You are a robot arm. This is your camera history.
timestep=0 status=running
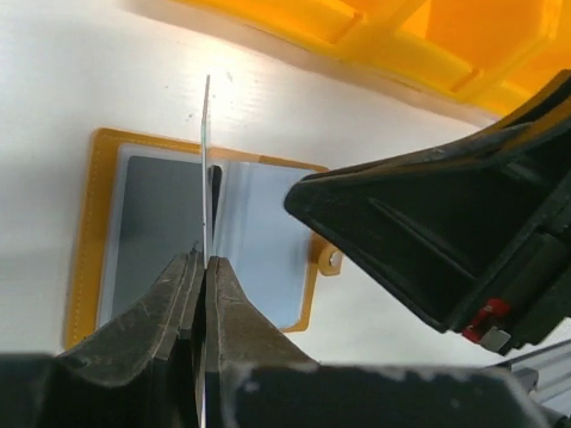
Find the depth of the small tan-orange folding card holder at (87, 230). About 22.2 cm.
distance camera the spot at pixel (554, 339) About 65.3 cm.
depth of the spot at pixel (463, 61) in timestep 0 About 33.2 cm.
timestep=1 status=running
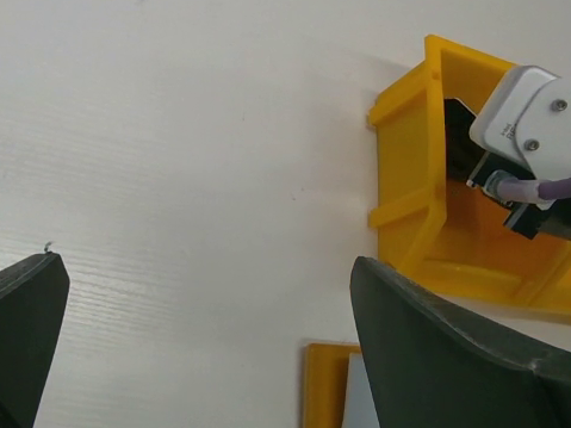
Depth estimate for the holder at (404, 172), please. About 38.0 cm.
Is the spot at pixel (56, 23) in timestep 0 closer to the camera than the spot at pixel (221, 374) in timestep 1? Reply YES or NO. YES.
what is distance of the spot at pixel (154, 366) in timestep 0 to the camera About 6.8 cm.
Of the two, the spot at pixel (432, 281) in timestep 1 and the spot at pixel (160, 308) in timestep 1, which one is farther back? The spot at pixel (432, 281) in timestep 1.
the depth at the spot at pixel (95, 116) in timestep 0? About 21.9 cm.
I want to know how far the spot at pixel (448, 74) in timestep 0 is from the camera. About 33.5 cm.
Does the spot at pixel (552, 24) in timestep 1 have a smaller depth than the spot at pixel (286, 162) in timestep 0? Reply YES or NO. NO.
